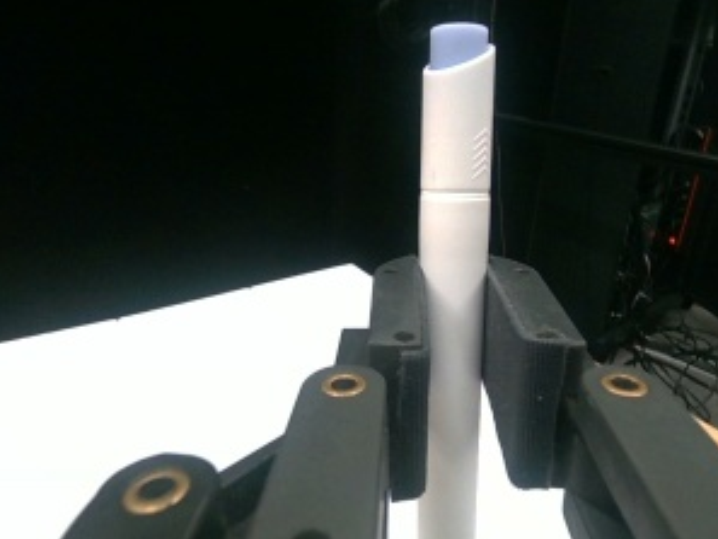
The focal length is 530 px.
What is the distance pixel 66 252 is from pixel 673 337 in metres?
1.95

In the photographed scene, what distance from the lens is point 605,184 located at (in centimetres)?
152.4

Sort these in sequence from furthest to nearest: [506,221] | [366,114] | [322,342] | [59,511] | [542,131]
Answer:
[506,221] > [542,131] > [366,114] > [322,342] > [59,511]

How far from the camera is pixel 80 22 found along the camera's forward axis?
70.2cm

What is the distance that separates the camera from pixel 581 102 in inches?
58.92

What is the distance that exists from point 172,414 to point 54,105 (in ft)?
1.73

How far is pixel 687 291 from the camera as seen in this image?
76.09 inches

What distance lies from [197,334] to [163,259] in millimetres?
409

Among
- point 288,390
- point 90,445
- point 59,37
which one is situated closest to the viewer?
point 90,445

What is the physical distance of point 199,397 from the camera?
0.39 m

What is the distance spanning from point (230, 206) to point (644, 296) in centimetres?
152.8

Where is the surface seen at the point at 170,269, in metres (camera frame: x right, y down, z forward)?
(-0.297, 0.000, 0.852)

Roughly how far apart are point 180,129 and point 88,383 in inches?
20.01

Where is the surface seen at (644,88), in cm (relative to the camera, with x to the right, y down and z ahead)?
(77.4, -49.2, 137.0)

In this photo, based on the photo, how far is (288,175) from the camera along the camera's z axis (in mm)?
940

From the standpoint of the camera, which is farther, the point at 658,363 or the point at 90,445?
the point at 658,363

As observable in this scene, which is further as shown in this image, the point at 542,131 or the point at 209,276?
the point at 542,131

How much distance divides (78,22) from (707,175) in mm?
1077

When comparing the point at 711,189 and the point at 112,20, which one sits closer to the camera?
the point at 112,20

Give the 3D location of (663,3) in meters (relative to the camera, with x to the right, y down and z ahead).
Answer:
(0.788, -0.690, 1.300)

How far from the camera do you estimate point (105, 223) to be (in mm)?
778

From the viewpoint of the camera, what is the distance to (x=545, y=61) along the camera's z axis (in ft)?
4.97

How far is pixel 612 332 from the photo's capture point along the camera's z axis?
1713 millimetres
